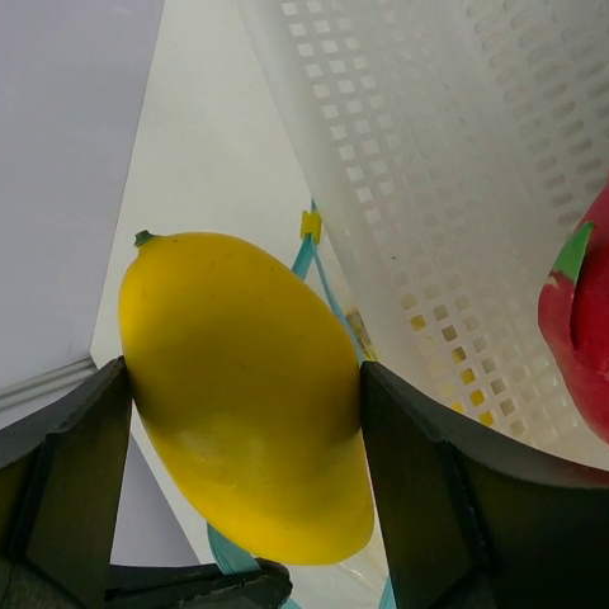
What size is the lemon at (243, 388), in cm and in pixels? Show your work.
Real size ~ 9.3 cm
Opposite edges: (227, 236), (262, 557)
Apparent size = sqrt((262 - 227)**2 + (557 - 236)**2) = 323 px
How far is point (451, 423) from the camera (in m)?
0.096
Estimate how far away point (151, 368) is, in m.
0.129
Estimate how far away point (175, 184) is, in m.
0.511
